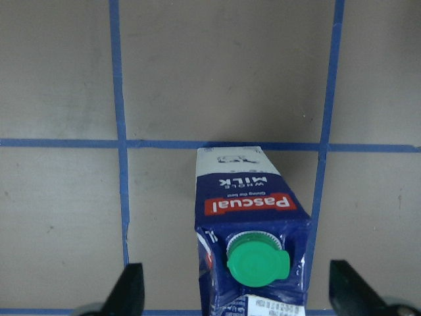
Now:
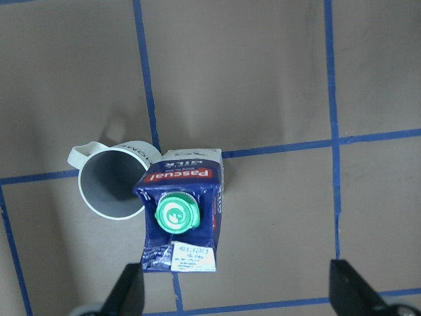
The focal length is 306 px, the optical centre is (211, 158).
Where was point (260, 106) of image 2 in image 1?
[31, 90]
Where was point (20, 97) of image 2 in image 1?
out of view
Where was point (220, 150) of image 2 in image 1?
out of view
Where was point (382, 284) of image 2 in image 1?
[175, 303]
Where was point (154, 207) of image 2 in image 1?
moved
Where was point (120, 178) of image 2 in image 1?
out of view
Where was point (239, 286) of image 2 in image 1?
[17, 289]
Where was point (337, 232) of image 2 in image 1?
[125, 244]
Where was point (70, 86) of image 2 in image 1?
out of view
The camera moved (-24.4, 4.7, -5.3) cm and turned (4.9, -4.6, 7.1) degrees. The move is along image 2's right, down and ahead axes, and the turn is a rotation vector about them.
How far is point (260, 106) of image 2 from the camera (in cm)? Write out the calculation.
Same point in image 1: (31, 90)
Lens distortion: small
Without the rotation = (31, 90) rotated by (-4.9, 4.6, -7.1) degrees = (60, 139)
Shift in x = 60 − 260 = -200 px
Pixels from centre = 60 − 211 = -151 px
Depth = (focal length × move right − pixels from centre × move ahead) ÷ shift = (306 × (-24.4) − (-151) × (-5.3)) ÷ (-200) = (-7466.4 − 800.3) ÷ (-200) = -8266.7 ÷ (-200) = 41.3 cm
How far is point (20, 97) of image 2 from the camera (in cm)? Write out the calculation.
Same point in image 1: out of view, so can't triangulate
Depth ≈ 42.1 cm
